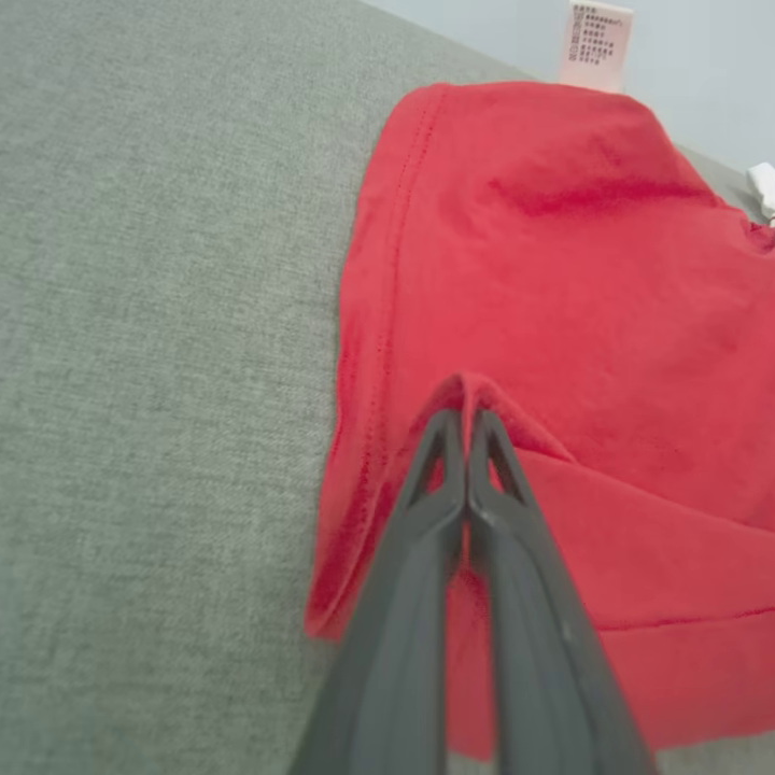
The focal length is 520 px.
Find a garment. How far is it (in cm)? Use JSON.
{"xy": [670, 378], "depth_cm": 19.0}
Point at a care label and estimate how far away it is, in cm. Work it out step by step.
Location: (594, 44)
Edges: (564, 40), (627, 50)
Apparent span = sqrt((627 - 564)**2 + (50 - 40)**2) = 64 px
Real span ~ 2.5 cm
Depth = focal length * real span / apparent span = 520 * 2.5 / 64 = 20.3 cm
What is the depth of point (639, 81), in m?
0.495
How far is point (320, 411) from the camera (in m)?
0.136
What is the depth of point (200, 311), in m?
0.135
